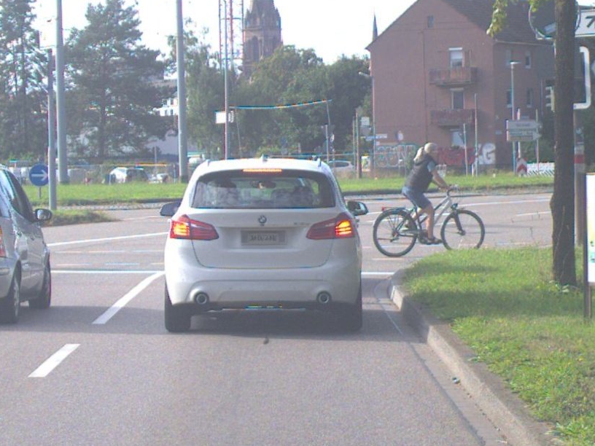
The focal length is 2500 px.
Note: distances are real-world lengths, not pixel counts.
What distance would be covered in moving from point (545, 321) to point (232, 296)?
2.81m

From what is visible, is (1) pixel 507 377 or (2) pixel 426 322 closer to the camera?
(1) pixel 507 377

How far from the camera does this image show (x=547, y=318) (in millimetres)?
21171

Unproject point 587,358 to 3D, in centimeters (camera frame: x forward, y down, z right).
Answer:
(1673, 90, 194)

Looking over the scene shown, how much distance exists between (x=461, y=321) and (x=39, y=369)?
4521 millimetres

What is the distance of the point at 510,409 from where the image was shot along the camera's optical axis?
15255 millimetres

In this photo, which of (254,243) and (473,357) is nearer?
(473,357)

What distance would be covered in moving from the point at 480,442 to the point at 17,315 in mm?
10424

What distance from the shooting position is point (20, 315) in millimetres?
23427

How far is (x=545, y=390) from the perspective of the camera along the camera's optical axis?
49.5ft

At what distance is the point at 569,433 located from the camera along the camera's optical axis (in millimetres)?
13300

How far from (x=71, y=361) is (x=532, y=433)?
6.29 m

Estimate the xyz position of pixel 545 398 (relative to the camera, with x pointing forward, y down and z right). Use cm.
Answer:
(1460, 102, 144)

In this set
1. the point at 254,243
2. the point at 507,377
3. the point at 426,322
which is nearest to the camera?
the point at 507,377

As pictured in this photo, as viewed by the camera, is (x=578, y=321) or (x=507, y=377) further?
(x=578, y=321)

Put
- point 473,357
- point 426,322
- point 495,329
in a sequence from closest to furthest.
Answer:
point 473,357 → point 495,329 → point 426,322

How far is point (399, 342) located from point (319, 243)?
1.17 m

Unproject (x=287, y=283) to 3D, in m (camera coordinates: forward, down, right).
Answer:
(21.85, 0.53, -0.08)

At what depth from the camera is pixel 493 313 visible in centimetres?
2200

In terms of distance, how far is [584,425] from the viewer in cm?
1341

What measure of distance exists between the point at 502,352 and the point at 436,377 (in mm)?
507

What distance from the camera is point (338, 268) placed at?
72.0 feet

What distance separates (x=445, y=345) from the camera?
69.4 feet
